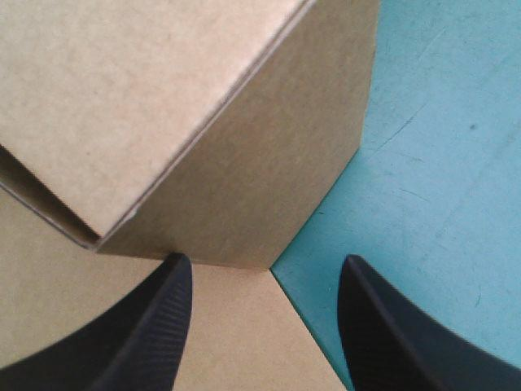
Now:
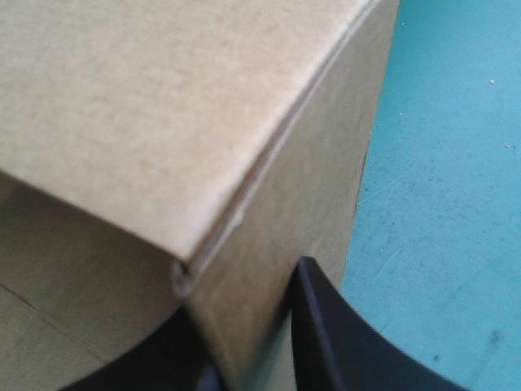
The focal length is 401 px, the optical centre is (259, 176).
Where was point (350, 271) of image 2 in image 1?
[390, 57]
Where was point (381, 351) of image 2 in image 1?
on the gripper
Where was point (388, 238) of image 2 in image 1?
[432, 17]
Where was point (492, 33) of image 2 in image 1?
out of view
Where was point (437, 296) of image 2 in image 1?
[480, 69]
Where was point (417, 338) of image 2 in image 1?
[455, 110]
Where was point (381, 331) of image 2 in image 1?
[419, 108]
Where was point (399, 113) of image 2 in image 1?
out of view
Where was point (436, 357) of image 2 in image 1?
[473, 125]
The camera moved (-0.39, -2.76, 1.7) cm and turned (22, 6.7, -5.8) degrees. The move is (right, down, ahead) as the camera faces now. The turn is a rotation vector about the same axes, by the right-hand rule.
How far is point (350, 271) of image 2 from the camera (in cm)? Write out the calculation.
Same point in image 1: (390, 57)
Lens distortion: small
Without the rotation = (390, 57) rotated by (-22, -6.7, 5.8) degrees = (339, 226)
Parallax in y = 226 − 271 = -45 px
Pixels from centre = 226 − 176 = 50 px
Depth = (focal length × move down − pixels from centre × move ahead) / parallax = (401 × (-2.76) − 50 × 1.7) / (-45) = (-1106.76 − 85) / (-45) = -1191.76 / (-45) = 26.5 cm
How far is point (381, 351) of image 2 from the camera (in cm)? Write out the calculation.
Same point in image 1: it moves with the camera, so can't triangulate
Depth ≈ 7.2 cm
